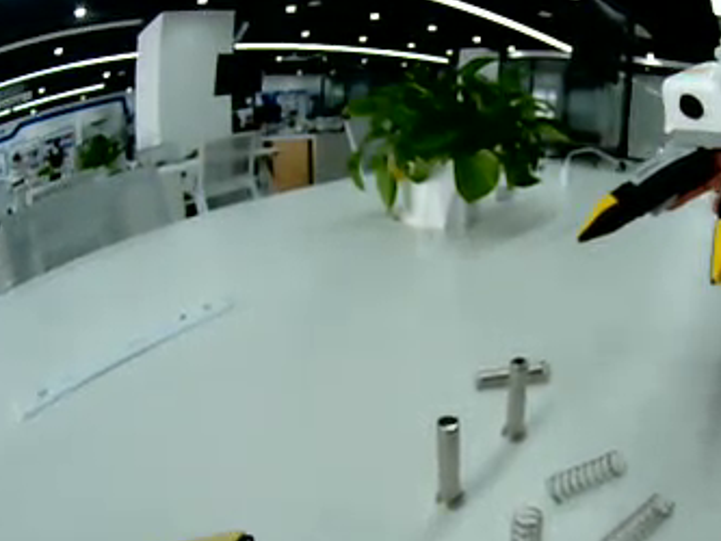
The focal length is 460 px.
How do the pins @ (447, 462) and the spot at pixel (306, 44) compare, which is closer to the camera? The pins @ (447, 462).
How much distance lies between the spot at pixel (434, 265) and the pins @ (447, 462), point to point? 16.5in.
what's the real distance the spot at pixel (583, 107) to the spot at pixel (252, 198) 166.3in.
Depth estimate for the spot at pixel (434, 265), please. 24.5in.
I want to know how far the spot at pixel (252, 198) is from the camera. 131.0in.
From this vantage point, how far off is the spot at pixel (518, 228)? 31.1in.
